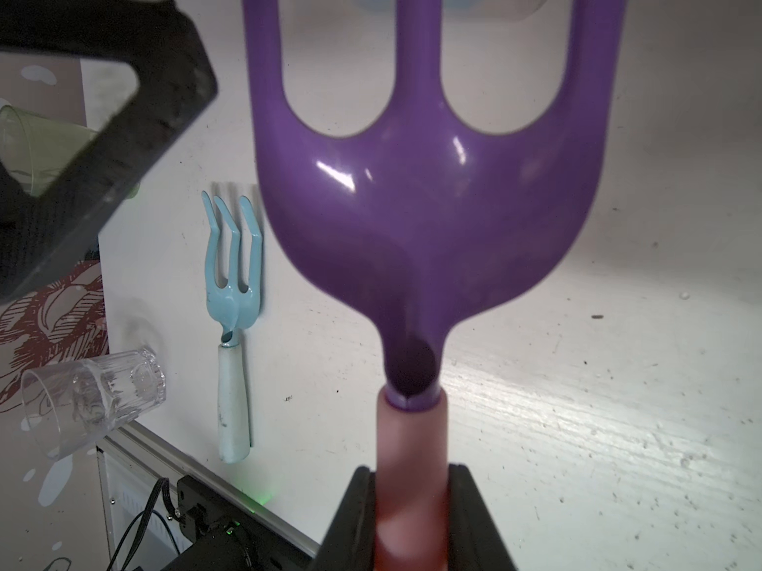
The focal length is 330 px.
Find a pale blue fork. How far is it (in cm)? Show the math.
Pixel: (233, 306)
Endpoints: (231, 216), (242, 459)
Size in the image = √((242 - 231)² + (459 - 216)²) = 243 px
Physical size ≈ 19.9 cm
Depth = focal length · physical size / size in the image = 330 · 19.9 / 243 = 27.0 cm
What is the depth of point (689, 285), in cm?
15.0
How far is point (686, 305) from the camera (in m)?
0.151
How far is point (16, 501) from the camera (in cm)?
41.4
